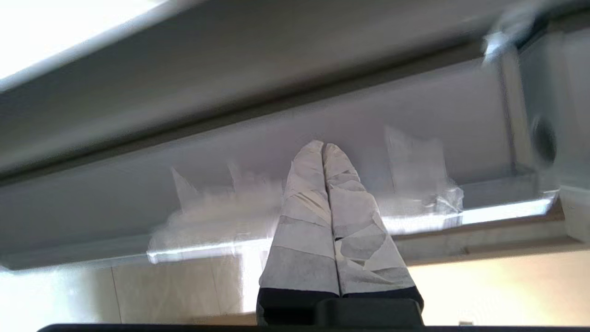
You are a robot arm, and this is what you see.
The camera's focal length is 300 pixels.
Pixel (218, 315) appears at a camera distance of 153.5 cm.
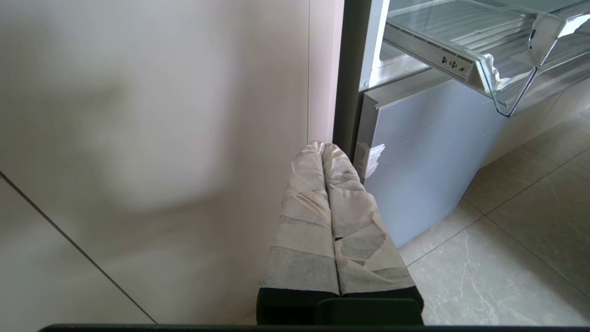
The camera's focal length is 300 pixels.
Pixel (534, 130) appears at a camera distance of 147.0 cm.
